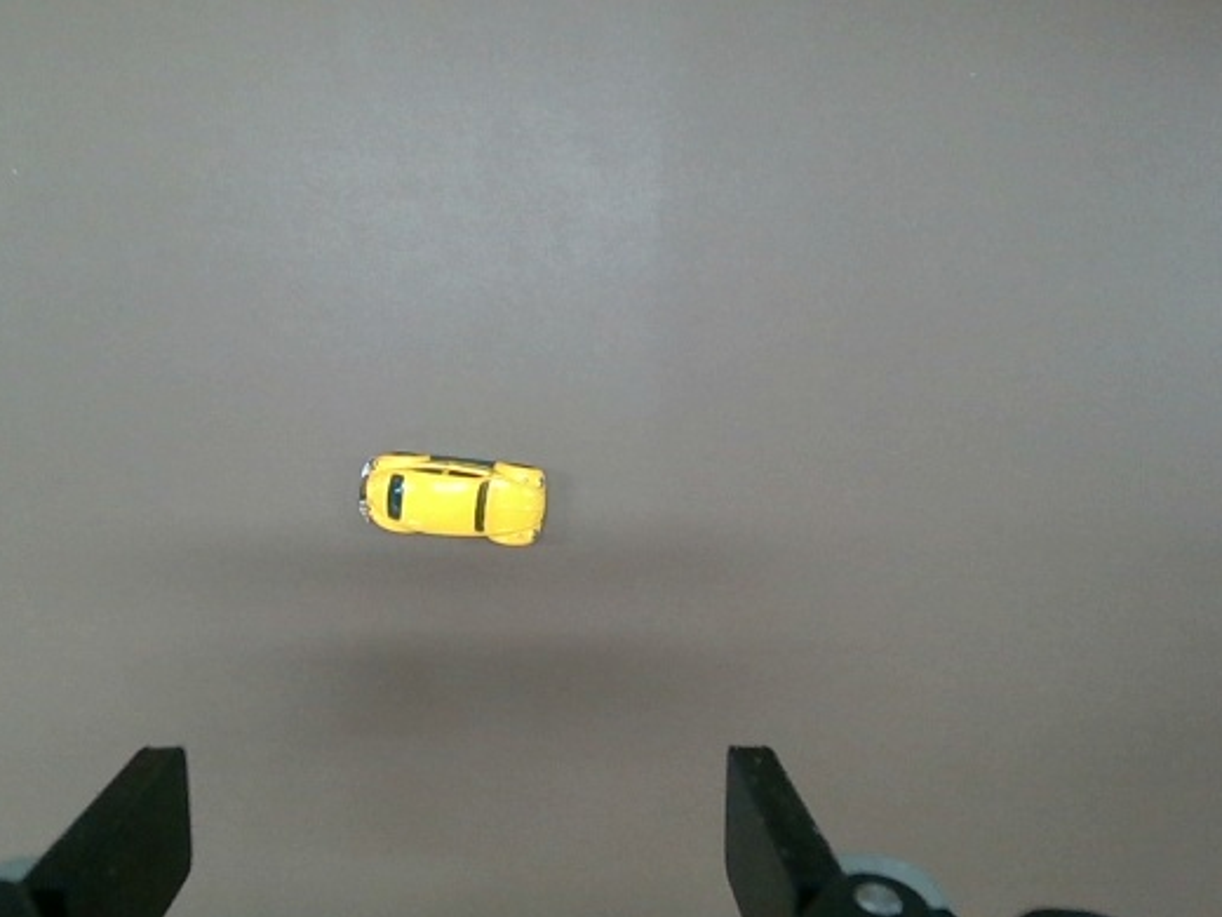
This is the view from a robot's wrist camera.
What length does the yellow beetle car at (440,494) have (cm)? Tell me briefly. 10.8 cm or so.
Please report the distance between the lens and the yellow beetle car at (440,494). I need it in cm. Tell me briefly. Approximately 51.7 cm.
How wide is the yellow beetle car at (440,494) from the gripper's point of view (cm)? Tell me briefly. Somewhere near 4.5 cm.
